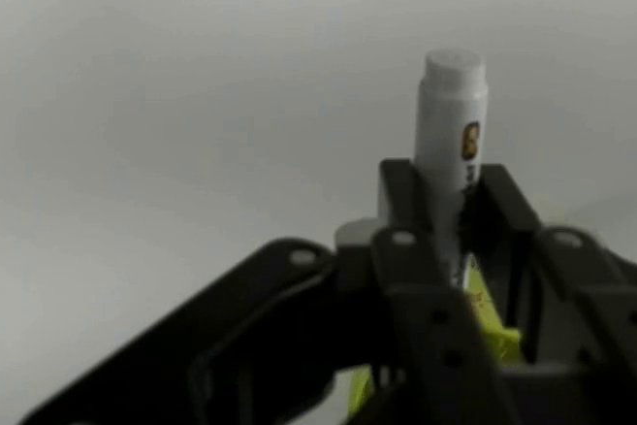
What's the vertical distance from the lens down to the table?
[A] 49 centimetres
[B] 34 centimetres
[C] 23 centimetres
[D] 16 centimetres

B

